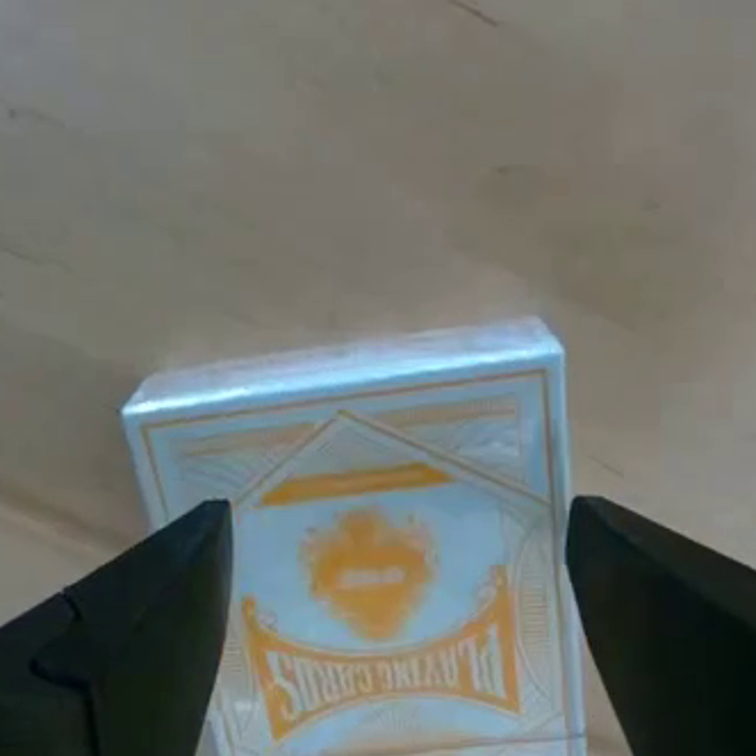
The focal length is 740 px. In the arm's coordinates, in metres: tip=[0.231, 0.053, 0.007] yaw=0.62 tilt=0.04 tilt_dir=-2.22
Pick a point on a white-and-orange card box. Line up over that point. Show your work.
White-and-orange card box: at (381, 447)
Going straight down, the gripper lands at: (405, 507)
Error right in the image ≈ -0.004 m
Error up in the image ≈ 0.010 m
Image right, in the arm's axes = (cos(yaw), sin(yaw)) = (cos(0.62), sin(0.62)) = (0.814, 0.581)
Image up, in the arm's axes = (-sin(yaw), cos(yaw)) = (-0.581, 0.814)
Move = error right * image right + error up * image up = -0.004 * (0.814, 0.581) + 0.010 * (-0.581, 0.814) = (-0.009, 0.006) m
Goal = tip + move = (0.231, 0.053) + (-0.009, 0.006) = (0.222, 0.059) m
Distance to move = sqrt((-0.009)^2 + 0.006^2) = 0.011 m
Already lined up (within 0.02 m)? 0.011 < 0.02, so yes
